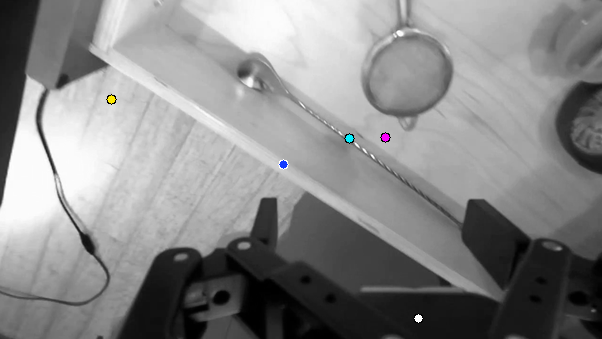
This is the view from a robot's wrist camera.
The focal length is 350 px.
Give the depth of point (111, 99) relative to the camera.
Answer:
approx. 103.7 cm
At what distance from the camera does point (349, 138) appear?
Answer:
approx. 34.3 cm
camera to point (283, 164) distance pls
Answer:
approx. 26.7 cm
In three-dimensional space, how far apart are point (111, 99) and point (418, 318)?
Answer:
approx. 114.6 cm
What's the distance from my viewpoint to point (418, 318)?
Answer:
approx. 8.6 cm
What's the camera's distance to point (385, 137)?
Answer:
approx. 34.1 cm
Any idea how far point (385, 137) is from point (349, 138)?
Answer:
approx. 3.5 cm
